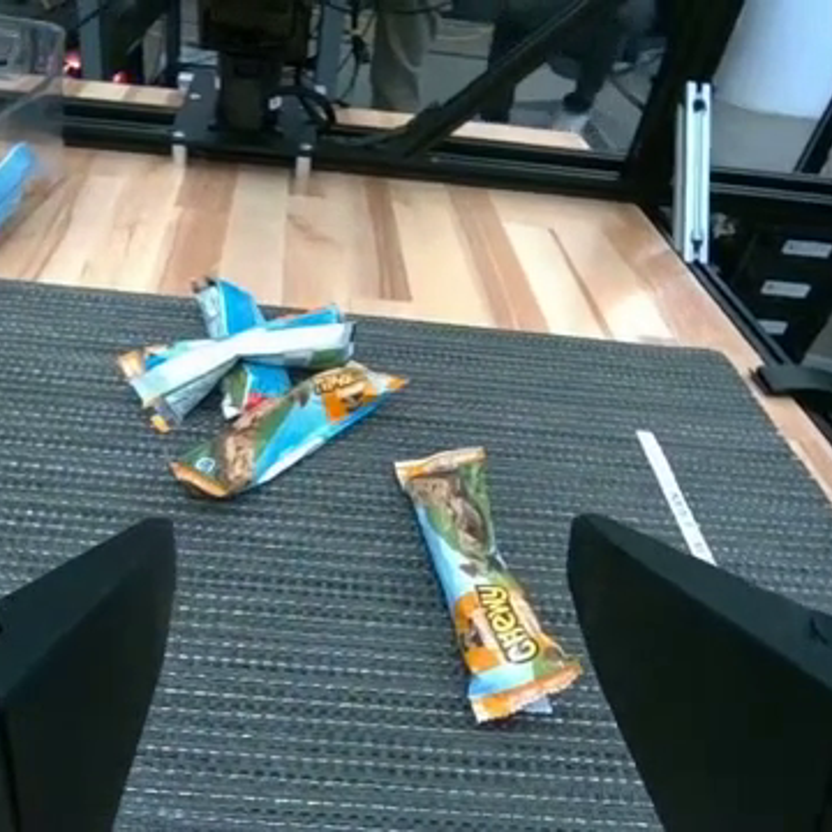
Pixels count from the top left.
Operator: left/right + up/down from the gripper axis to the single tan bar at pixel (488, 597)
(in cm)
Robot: Shift 5.9cm to the right and 10.7cm down.
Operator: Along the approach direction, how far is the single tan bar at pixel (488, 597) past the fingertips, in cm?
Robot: 15.4cm from the fingertips.
